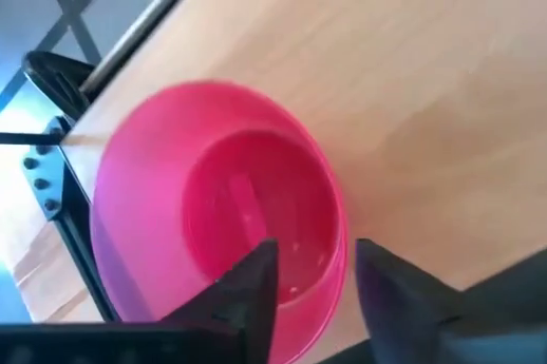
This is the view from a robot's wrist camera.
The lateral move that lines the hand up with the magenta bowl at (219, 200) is 4.8 centimetres to the left.
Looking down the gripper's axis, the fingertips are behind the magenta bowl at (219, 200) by 8.1 centimetres.
